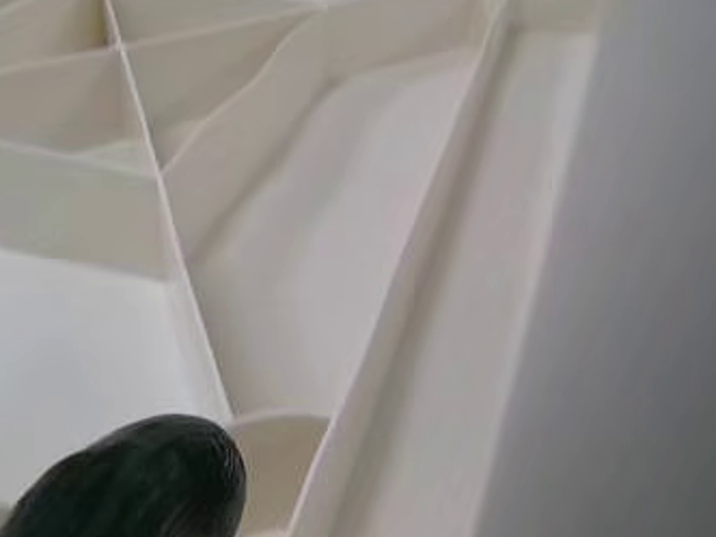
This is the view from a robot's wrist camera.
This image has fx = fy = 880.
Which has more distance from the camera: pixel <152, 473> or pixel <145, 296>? pixel <145, 296>
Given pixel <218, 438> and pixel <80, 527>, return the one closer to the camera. pixel <80, 527>
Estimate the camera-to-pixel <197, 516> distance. around 8.3 cm
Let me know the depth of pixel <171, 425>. around 8.8 cm
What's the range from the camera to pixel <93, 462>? around 7.9 cm
